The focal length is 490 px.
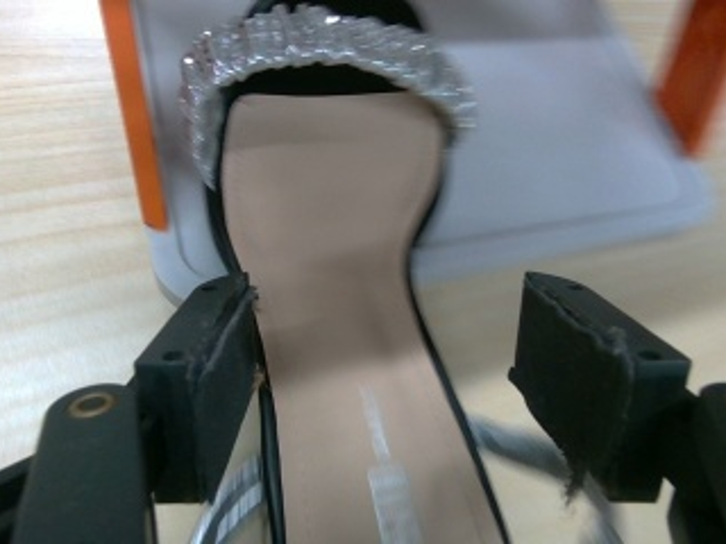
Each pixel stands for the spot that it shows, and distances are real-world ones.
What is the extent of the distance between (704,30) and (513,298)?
0.474 feet

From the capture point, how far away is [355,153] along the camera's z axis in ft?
0.491

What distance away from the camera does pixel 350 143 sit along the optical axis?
0.149 metres

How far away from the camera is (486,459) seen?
16.9cm

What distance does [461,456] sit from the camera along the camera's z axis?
0.427 feet

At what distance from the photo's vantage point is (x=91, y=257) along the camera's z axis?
0.519ft

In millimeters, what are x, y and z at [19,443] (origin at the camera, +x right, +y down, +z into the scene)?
(-97, 48, 134)

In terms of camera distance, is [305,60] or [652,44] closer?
[305,60]

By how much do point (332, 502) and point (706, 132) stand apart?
22.7 centimetres

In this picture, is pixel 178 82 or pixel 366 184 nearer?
pixel 366 184

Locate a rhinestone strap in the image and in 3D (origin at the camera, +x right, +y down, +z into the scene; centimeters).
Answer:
(321, 39), at (-1.2, -6.5, 13.7)

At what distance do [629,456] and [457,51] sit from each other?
19.9cm

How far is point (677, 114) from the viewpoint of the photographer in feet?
0.762

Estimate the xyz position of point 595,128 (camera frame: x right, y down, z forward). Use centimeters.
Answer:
(10.7, -6.6, 22.9)

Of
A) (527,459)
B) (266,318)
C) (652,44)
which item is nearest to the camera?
(266,318)

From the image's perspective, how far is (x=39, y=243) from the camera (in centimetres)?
15.5

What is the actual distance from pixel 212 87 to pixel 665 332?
200mm

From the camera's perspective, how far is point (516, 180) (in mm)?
203

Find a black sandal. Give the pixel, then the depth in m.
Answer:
(332,216), 0.149 m
